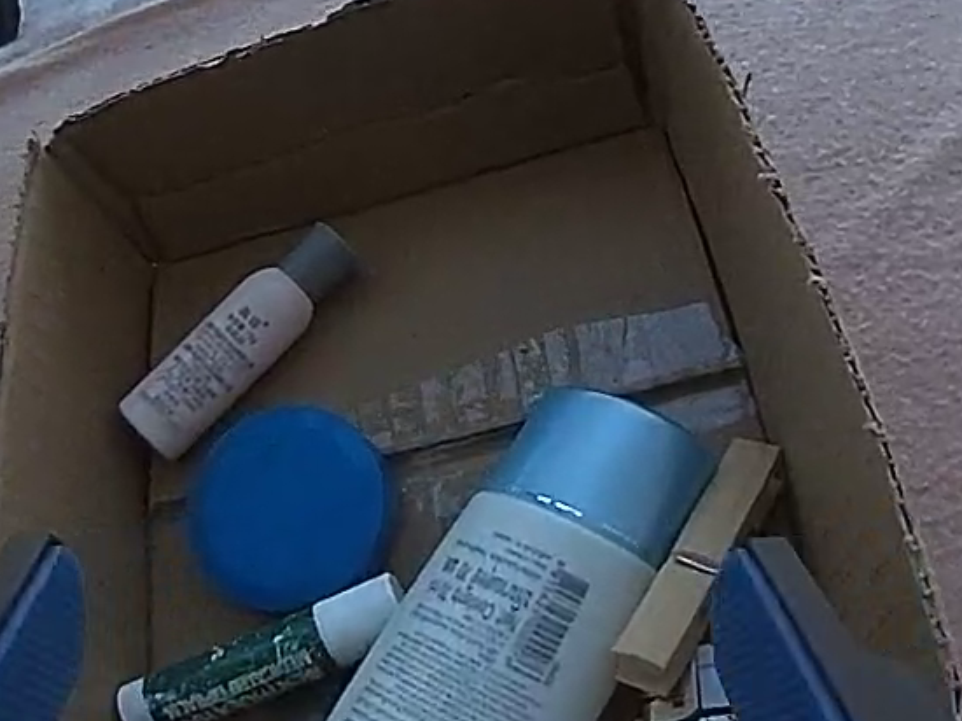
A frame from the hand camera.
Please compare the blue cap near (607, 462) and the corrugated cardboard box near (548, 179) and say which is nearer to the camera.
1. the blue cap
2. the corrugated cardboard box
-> 1. the blue cap
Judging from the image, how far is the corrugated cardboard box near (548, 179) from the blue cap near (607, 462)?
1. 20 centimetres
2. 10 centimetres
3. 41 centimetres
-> 2. 10 centimetres
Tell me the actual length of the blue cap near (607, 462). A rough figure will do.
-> 4 centimetres.
